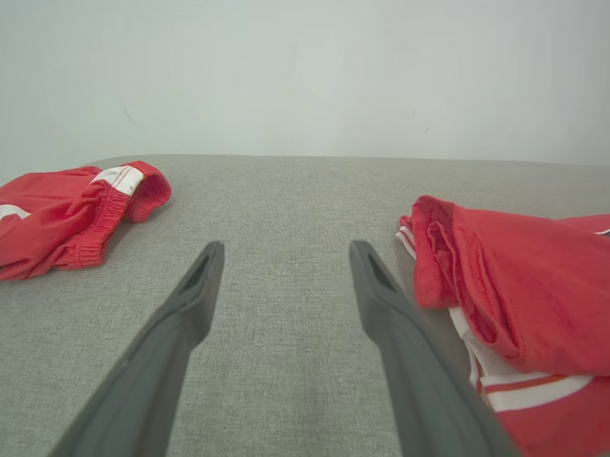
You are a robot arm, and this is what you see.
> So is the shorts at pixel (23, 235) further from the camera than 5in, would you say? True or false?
true
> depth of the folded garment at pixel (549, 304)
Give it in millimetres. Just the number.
192
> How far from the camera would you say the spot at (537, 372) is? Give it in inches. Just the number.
6.8
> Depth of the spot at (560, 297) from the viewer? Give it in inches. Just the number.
7.6
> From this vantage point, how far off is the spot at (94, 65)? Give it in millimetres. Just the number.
545
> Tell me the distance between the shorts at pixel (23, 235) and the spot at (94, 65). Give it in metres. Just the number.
0.491
